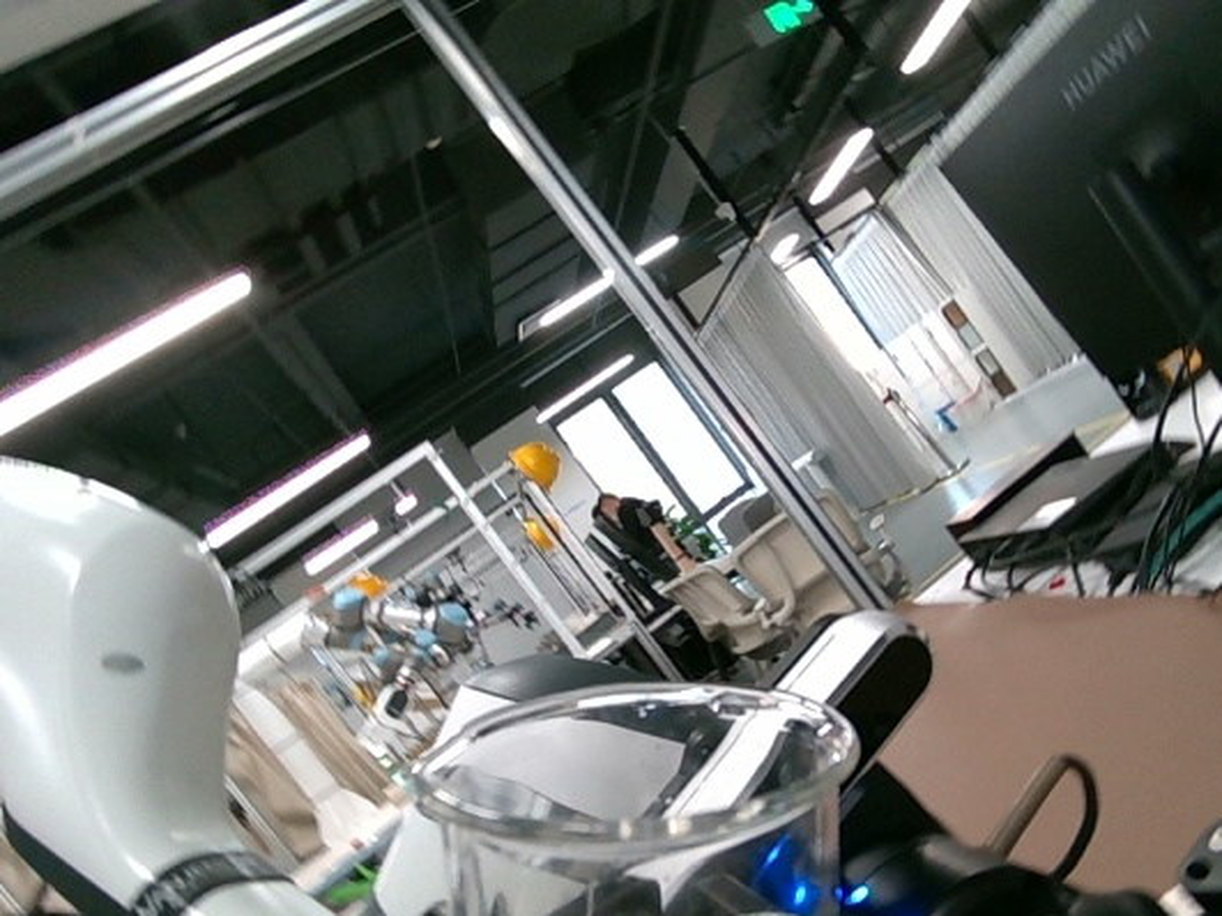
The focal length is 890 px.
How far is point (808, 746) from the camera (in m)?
0.119
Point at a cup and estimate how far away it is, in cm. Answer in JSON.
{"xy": [640, 834], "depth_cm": 9.4}
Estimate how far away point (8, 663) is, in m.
0.369
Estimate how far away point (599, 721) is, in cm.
13.3
